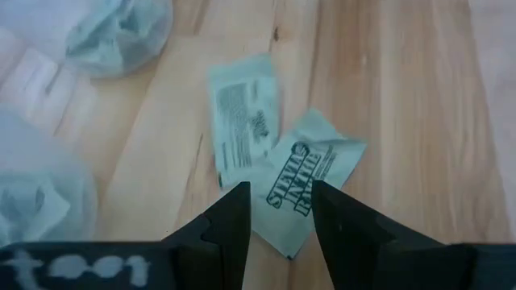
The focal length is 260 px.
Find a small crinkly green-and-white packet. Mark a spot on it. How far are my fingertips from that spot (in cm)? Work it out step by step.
Where the fingertips would meet: pixel (284, 192), depth ≈ 11.0 cm
Small crinkly green-and-white packet: pixel (243, 80), depth ≈ 14.1 cm
Forward = object depth - fingertip depth = 14.1 - 11.0 = 3.1 cm
Right of the fingertips ≈ -1.9 cm
Down from the fingertips ≈ -5.5 cm
Distance = √(forward² + right² + down²) = √(3.1² + (-1.9)² + (-5.5)²) = 6.6 cm
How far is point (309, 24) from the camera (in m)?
0.15
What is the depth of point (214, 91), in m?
0.14
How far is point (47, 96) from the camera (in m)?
0.17
